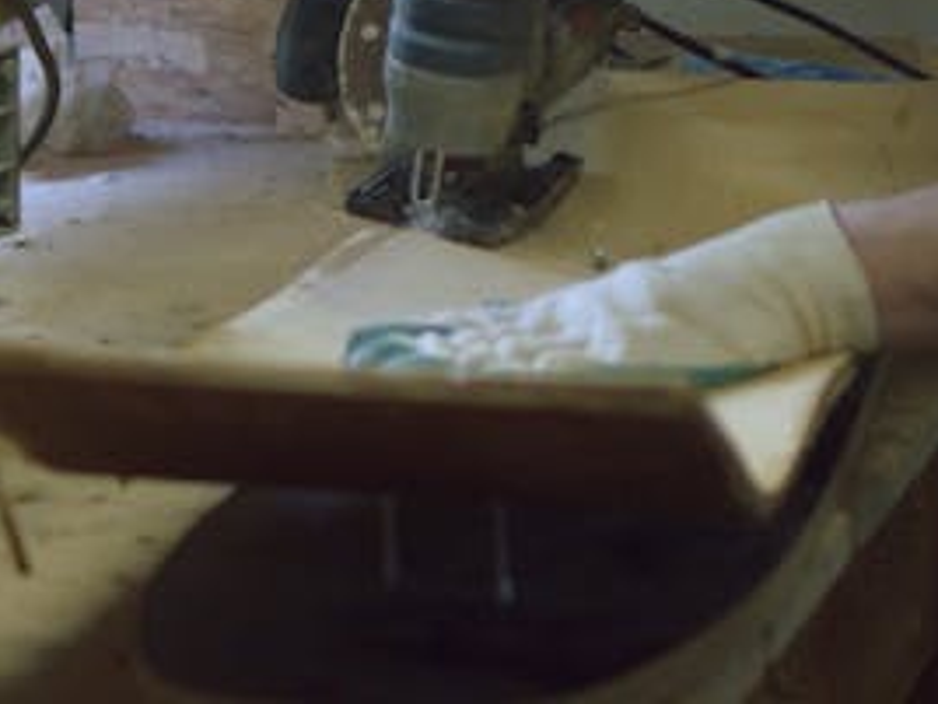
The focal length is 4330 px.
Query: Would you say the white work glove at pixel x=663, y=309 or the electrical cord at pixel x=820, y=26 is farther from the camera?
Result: the electrical cord
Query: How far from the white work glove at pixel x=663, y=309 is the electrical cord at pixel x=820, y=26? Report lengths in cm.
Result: 96.7 cm
